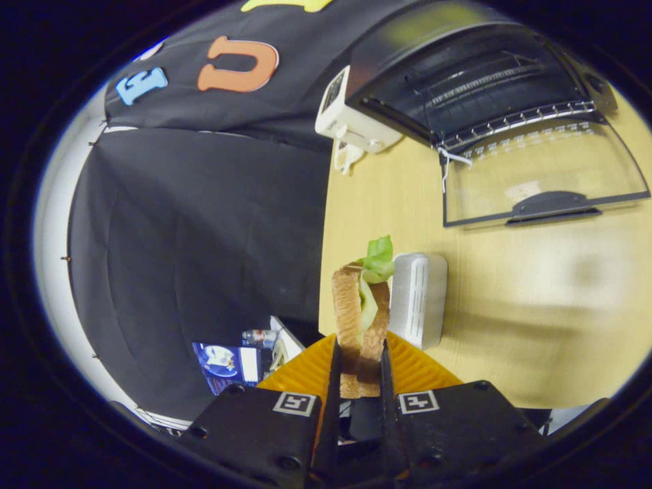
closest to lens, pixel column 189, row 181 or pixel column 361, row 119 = pixel column 361, row 119
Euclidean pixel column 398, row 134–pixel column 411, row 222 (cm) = 20
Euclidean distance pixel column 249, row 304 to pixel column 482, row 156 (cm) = 121
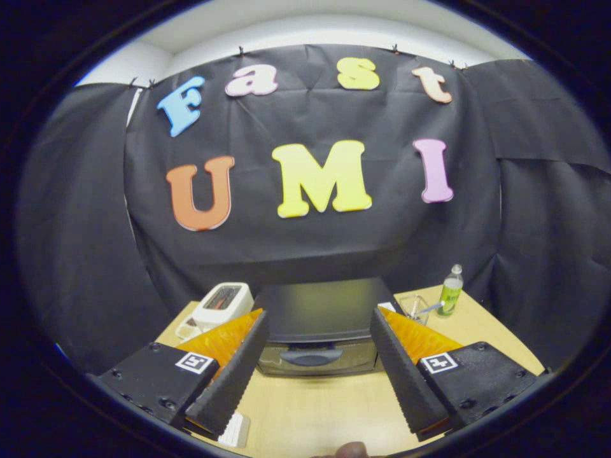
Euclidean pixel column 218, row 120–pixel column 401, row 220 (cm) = 88
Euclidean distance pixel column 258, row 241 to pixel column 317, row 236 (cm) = 21
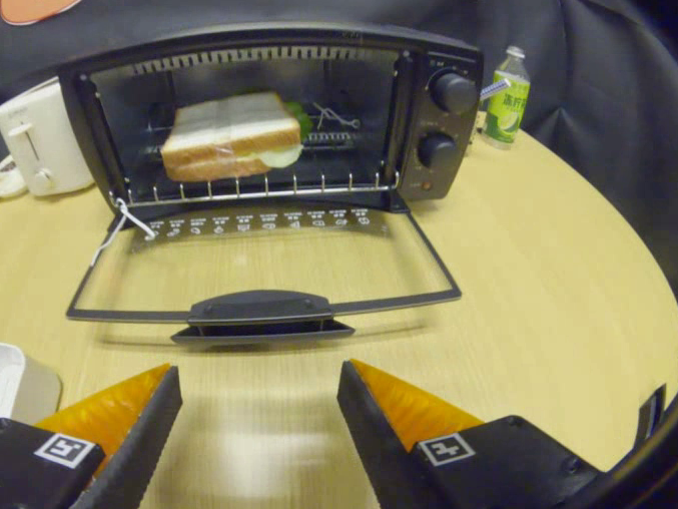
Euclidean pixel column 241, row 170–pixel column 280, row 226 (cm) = 8
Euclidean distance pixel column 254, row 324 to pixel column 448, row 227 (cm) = 21
